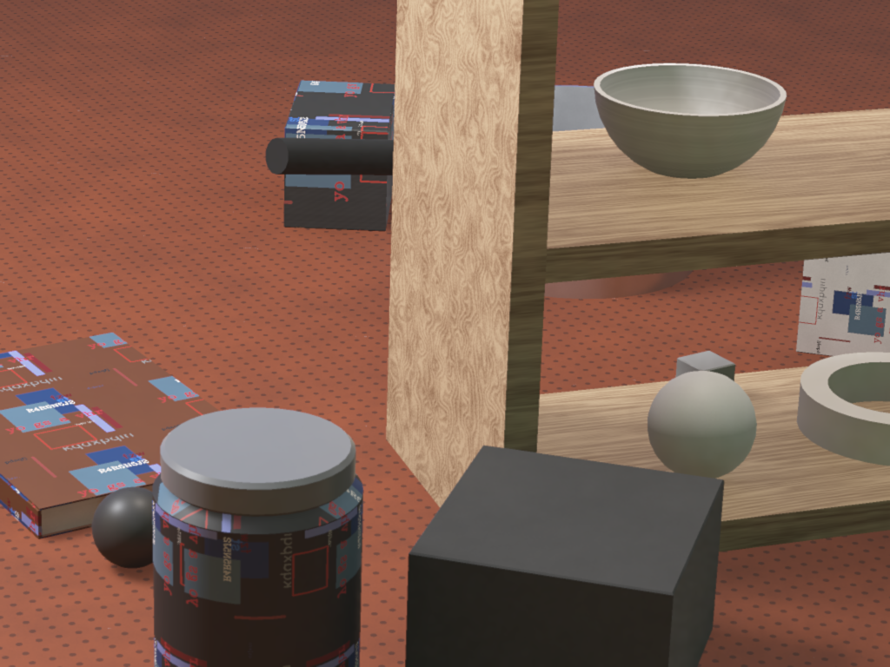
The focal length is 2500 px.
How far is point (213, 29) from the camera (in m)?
2.214
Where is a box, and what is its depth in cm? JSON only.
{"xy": [340, 121], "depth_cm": 170.5}
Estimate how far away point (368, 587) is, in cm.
121.5
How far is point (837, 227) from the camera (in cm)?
121.8
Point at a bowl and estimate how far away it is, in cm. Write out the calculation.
Position in the image: (683, 133)
Edge pixels: (601, 121), (778, 121)
Span in the image = 778 - 601 = 177 px
Actual span ≈ 8.9 cm
Depth = focal length × actual span / span in the image = 2500 × 8.9 / 177 = 125.7 cm
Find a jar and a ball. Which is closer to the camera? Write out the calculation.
Jar: pixel (257, 543), depth ≈ 99.7 cm
Ball: pixel (125, 527), depth ≈ 120.3 cm
Depths: 99.7 < 120.3
Closer to the camera: jar
